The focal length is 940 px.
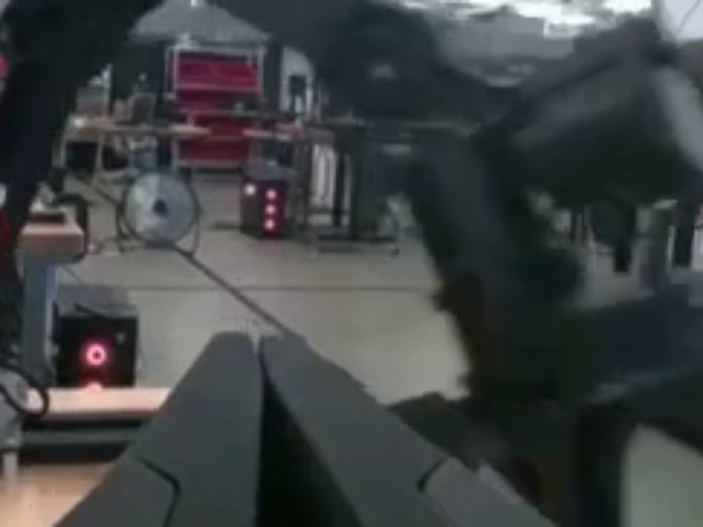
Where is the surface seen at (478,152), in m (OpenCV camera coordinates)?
(0.055, -0.051, 0.442)

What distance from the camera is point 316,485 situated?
0.077 metres

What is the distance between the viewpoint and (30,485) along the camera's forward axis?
28.05 inches

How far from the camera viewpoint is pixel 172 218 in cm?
522.8

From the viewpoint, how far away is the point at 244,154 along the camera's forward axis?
548.5cm

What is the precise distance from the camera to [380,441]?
0.260 ft

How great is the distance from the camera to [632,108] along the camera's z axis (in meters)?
0.411

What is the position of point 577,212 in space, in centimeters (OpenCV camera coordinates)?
(9.6, -2.3, 43.6)

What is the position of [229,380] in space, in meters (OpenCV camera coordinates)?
(-0.012, 0.011, 0.090)

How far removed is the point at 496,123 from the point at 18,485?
0.485 m

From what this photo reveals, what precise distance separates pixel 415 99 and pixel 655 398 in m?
0.167

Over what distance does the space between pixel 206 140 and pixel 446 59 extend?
5.055 m

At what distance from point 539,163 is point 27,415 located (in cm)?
53.0

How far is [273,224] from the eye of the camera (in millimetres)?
5545

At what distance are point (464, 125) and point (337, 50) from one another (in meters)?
0.075

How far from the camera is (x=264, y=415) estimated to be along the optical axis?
8.5 centimetres

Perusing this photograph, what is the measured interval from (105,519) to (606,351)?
1.225 ft

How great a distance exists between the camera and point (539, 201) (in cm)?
43.8
